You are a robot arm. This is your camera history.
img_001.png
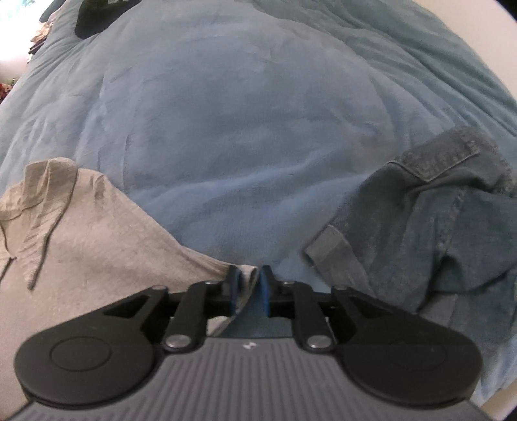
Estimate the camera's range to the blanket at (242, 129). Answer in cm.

Approximately 25.1 cm.

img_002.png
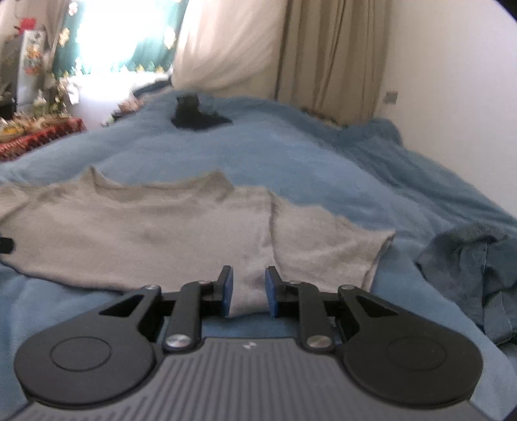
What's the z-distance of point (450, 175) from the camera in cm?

Approximately 78.8 cm.

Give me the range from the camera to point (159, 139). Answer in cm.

Approximately 74.0 cm.

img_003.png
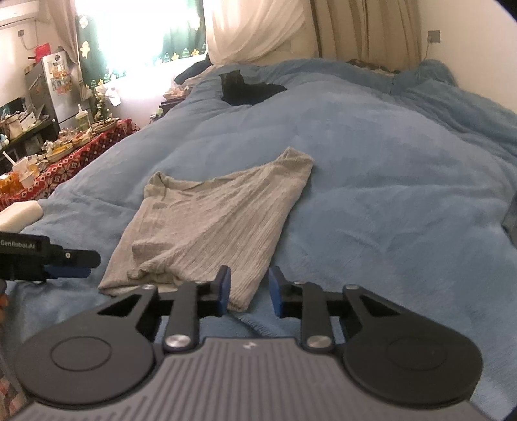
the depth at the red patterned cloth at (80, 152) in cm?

Approximately 129.4 cm.

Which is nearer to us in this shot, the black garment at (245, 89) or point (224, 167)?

Point (224, 167).

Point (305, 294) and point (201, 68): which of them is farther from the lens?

Point (201, 68).

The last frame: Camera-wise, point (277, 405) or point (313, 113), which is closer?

Point (277, 405).

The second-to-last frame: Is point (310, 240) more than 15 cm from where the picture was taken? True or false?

True.

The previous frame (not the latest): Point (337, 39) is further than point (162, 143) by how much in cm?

Approximately 86.5 cm.

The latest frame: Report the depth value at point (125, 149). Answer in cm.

Approximately 71.4 cm.

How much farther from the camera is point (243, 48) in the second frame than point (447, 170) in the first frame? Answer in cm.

152.7 cm.

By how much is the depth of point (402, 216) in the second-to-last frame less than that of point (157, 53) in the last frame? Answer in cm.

159.3 cm.

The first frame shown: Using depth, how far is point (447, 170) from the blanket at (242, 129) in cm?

Approximately 22.7 cm.

